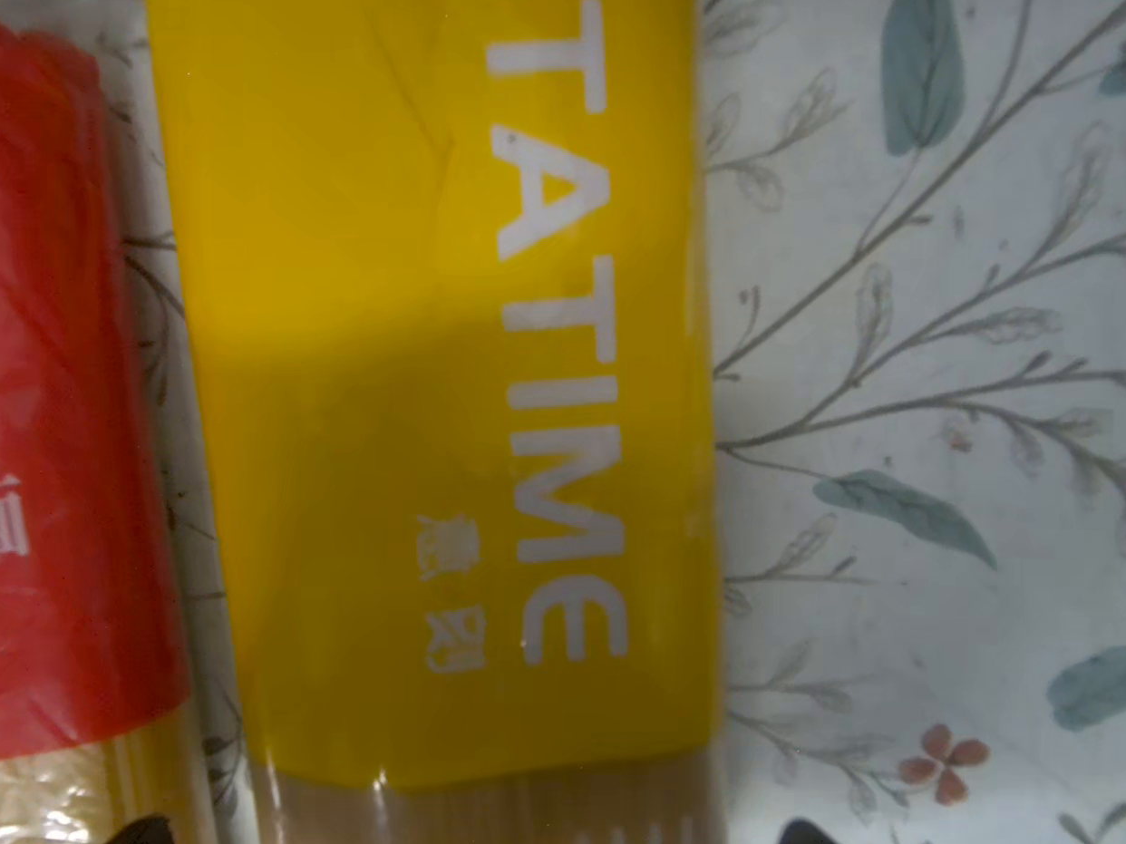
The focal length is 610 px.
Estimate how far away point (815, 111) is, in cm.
10.2
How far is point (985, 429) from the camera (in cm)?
10.7
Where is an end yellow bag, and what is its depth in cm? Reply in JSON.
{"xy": [434, 141], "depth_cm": 8.0}
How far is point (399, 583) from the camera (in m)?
0.087
